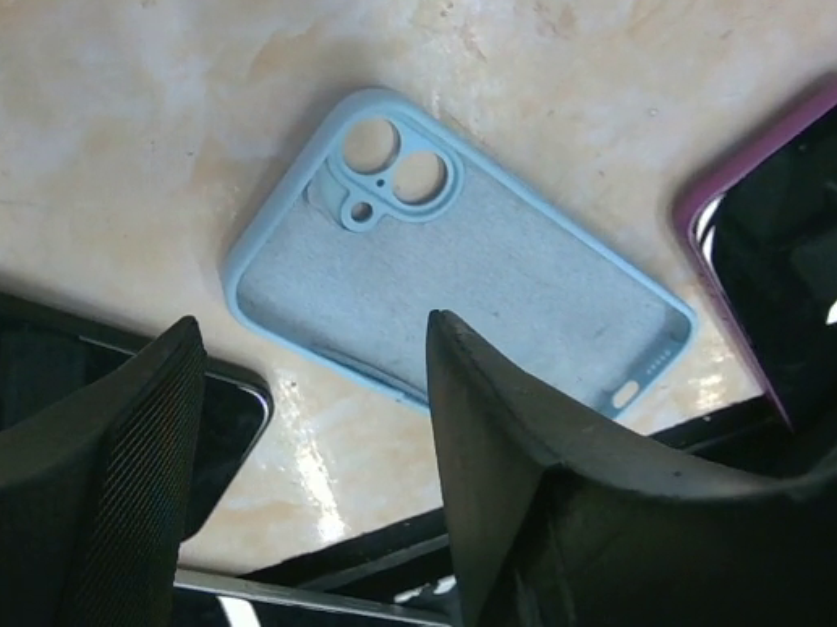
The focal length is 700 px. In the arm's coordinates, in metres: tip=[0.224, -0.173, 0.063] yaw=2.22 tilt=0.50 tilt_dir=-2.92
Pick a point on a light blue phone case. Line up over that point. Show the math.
Light blue phone case: pixel (350, 258)
Where the gripper would land: (277, 237)
Error right in the picture ≈ 0.022 m
Error up in the picture ≈ -0.009 m
Picture right, in the arm's axes = (cos(yaw), sin(yaw)) = (cos(2.22), sin(2.22)) = (-0.605, 0.797)
Picture up, in the arm's axes = (-sin(yaw), cos(yaw)) = (-0.797, -0.605)
Move = error right × picture right + error up × picture up = 0.022 × (-0.605, 0.797) + (-0.009) × (-0.797, -0.605) = (-0.006, 0.023) m
Goal = tip + move = (0.224, -0.173) + (-0.006, 0.023) = (0.218, -0.150) m
Length of the move = √((-0.006)² + 0.023²) = 0.024 m
Lined up before moving (within 0.02 m)? 0.024 ≥ 0.02, so no
